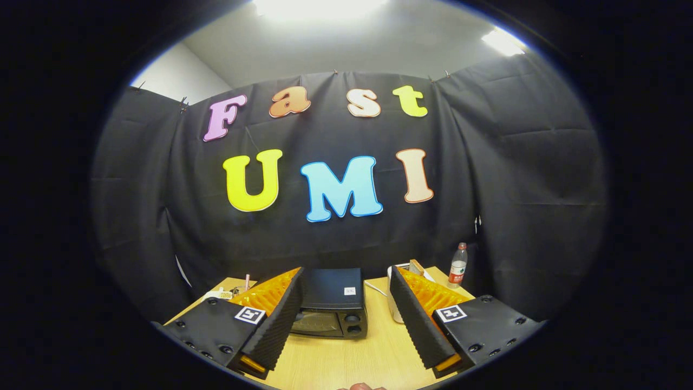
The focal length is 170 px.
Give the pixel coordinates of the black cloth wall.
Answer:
(541, 206)

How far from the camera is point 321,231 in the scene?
0.729 meters

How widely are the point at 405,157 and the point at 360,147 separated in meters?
0.221

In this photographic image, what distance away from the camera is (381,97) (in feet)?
2.461

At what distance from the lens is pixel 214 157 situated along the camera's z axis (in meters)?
0.657

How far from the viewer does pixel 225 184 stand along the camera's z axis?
671 millimetres

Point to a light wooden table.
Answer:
(374, 357)

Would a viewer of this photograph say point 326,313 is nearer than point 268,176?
Yes

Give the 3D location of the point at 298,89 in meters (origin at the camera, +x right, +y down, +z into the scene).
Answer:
(-0.273, -0.632, 0.692)

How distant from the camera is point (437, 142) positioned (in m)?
0.794

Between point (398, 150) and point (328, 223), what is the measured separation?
19.44 inches

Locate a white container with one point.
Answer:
(394,308)

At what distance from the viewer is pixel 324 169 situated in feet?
2.380

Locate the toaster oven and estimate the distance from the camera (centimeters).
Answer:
(332, 305), 32.2 centimeters

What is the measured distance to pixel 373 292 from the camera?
0.620 m

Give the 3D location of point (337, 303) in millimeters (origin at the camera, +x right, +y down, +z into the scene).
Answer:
(-33, 281, 331)

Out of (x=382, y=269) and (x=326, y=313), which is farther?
(x=382, y=269)

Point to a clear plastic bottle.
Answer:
(457, 266)

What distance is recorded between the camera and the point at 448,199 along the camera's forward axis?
2.586 ft

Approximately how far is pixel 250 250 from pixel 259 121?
2.347ft

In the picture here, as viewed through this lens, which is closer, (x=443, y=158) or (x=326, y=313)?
(x=326, y=313)

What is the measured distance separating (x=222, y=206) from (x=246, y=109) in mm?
578
